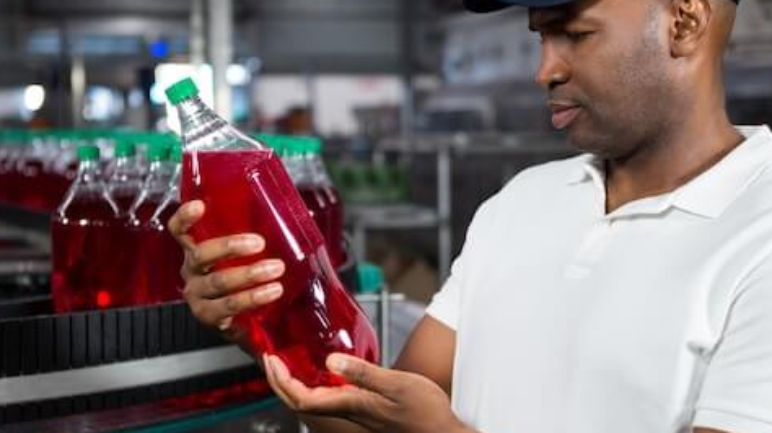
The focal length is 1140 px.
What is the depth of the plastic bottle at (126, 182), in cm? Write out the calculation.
Edges: (133, 140), (120, 214)
Physical size ≈ 11.1 cm
Size in pixels = √((133 - 120)² + (214 - 140)²) = 75 px
Distance from the camera = focal length × physical size / size in pixels = 1140 × 11.1 / 75 = 168.7 cm
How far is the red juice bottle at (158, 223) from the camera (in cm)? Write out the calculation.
Edges: (172, 145), (172, 300)
Physical size ≈ 21.4 cm
Size in pixels = 300 - 145 = 155 px
Distance from the camera = focal length × physical size / size in pixels = 1140 × 21.4 / 155 = 157.4 cm
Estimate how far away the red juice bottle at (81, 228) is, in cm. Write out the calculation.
Edges: (86, 144), (86, 310)
Physical size ≈ 23.9 cm
Size in pixels = 310 - 144 = 166 px
Distance from the camera = focal length × physical size / size in pixels = 1140 × 23.9 / 166 = 164.1 cm
